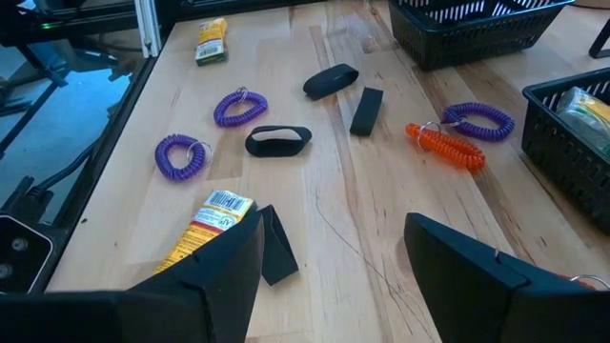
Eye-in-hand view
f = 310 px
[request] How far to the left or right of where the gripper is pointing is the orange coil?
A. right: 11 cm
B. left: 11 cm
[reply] A. right: 11 cm
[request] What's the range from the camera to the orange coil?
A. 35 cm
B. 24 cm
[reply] B. 24 cm
